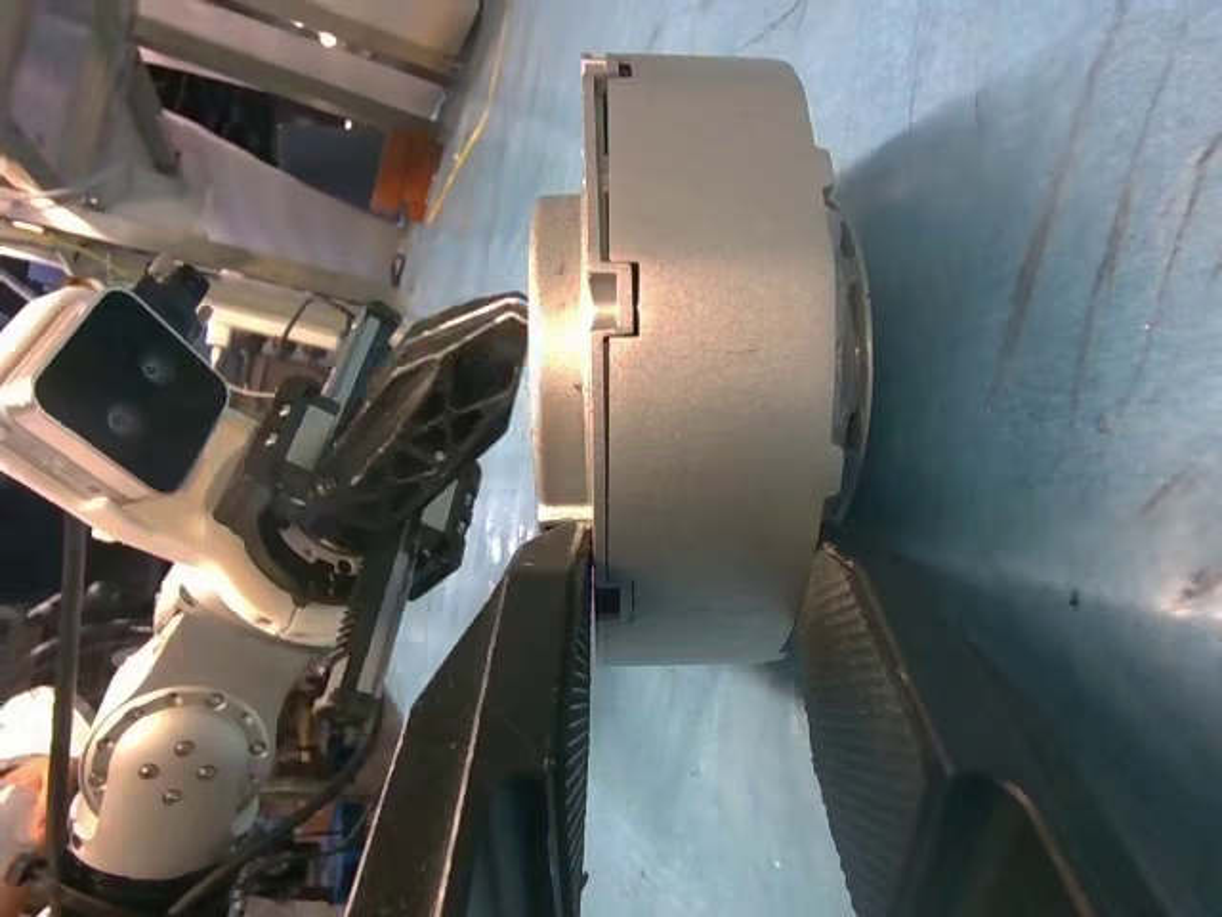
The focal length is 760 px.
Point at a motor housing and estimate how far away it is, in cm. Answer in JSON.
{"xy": [716, 344], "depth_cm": 8.1}
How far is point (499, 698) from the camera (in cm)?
6.6
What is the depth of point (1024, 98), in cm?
10.3
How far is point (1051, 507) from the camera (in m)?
0.088
